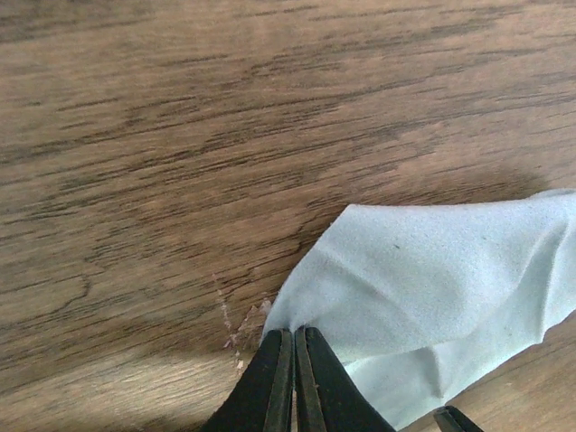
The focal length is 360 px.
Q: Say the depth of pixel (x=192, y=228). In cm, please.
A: 7.1
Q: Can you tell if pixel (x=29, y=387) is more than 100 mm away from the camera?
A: no
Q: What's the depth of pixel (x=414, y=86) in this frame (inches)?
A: 2.9
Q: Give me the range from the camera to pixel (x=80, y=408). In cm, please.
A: 8.2
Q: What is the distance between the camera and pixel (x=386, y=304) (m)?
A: 0.087
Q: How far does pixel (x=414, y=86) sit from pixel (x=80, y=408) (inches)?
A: 4.1
